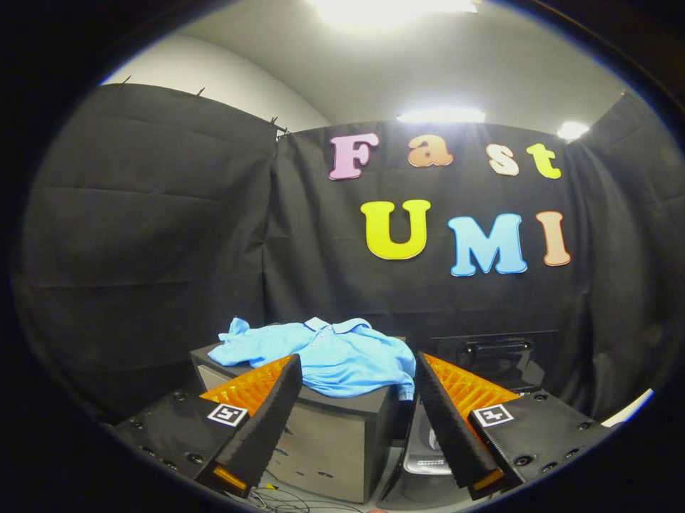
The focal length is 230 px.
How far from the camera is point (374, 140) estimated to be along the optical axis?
1126 mm

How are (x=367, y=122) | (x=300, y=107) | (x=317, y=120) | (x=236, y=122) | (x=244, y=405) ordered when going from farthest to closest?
1. (x=317, y=120)
2. (x=300, y=107)
3. (x=367, y=122)
4. (x=236, y=122)
5. (x=244, y=405)

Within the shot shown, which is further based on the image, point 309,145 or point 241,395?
point 309,145

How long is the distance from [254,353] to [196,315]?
59.5 cm

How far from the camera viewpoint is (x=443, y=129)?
105.6 cm

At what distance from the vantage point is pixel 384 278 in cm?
102.8

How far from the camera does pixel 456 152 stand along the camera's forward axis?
1.011 m

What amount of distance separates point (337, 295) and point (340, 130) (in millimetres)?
1055

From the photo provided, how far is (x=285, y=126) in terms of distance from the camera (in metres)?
1.309

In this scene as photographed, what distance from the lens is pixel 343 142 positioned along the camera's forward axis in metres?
1.154

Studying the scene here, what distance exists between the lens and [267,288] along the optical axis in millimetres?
1037

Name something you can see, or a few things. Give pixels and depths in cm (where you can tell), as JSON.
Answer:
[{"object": "pale strip", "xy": [626, 411]}, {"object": "washing machine", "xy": [494, 356], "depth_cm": 41.3}, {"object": "light blue polo shirt", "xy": [327, 354], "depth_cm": 36.5}, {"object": "dark box-like cabinet", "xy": [337, 434], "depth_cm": 24.2}]

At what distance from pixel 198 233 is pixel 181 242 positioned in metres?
0.088

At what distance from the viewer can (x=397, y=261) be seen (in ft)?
3.358

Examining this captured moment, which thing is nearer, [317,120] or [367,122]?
[367,122]

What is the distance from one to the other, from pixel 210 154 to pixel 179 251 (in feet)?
1.692

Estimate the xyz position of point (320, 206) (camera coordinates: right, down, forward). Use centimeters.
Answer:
(-11.0, -27.1, 109.1)

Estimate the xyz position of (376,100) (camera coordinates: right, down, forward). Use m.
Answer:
(0.335, -2.123, 2.147)
